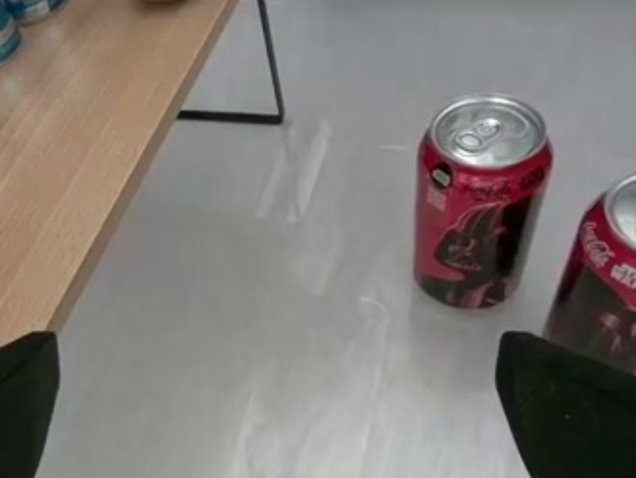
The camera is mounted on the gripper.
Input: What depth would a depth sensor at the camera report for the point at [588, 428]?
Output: 8.9 centimeters
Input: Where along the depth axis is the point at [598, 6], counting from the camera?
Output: 58.6 centimeters
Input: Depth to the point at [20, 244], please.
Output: 27.4 centimeters
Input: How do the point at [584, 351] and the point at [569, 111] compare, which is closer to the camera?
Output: the point at [584, 351]
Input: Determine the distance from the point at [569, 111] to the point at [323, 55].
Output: 21.1 centimeters
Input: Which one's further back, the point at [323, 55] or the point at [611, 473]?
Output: the point at [323, 55]
